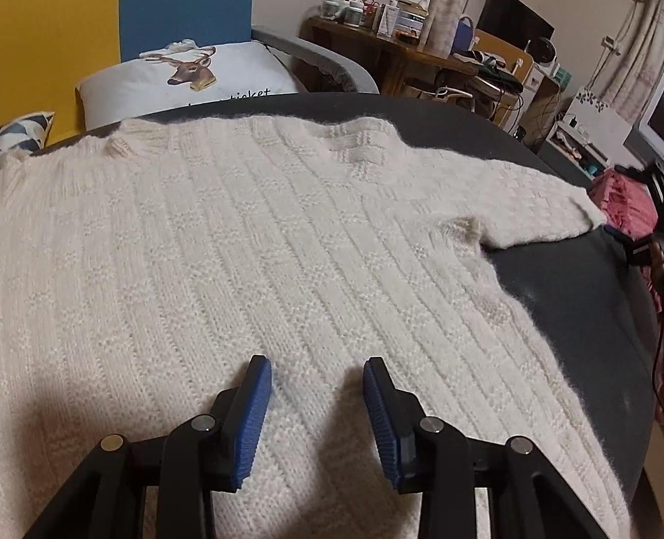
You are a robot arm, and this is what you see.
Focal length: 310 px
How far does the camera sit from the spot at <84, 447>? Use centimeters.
About 7.3 cm.

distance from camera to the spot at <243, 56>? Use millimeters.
The camera is 588 mm from the spot at <243, 56>.

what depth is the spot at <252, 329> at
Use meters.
Roughly 0.124 m.

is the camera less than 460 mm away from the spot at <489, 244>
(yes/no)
yes

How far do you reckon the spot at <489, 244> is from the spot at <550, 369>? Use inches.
Roughly 3.9 in.

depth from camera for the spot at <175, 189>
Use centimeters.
Looks like 16.8 cm.

